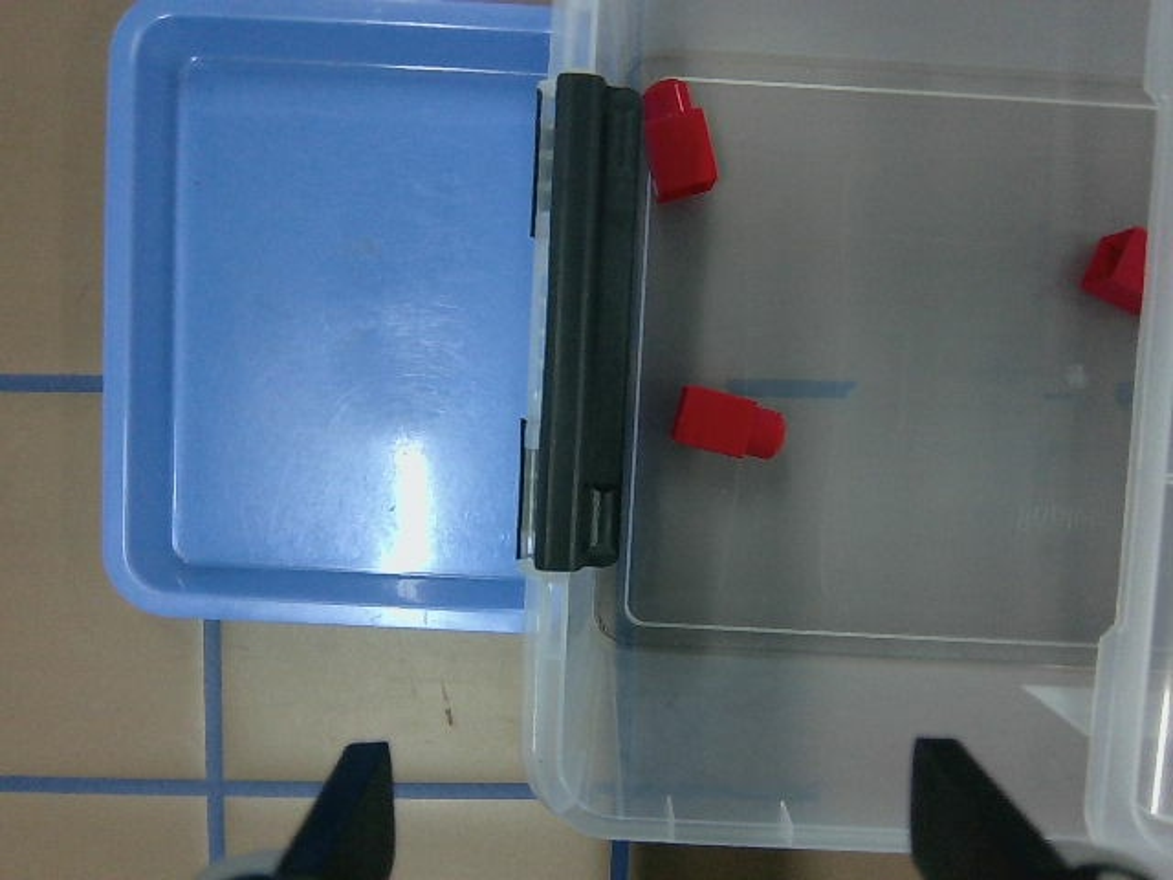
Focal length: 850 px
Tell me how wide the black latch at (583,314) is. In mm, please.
It's about 33 millimeters across.
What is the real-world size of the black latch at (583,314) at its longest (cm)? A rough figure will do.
Somewhere around 18 centimeters.
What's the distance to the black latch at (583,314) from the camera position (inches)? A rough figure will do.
Close to 12 inches.
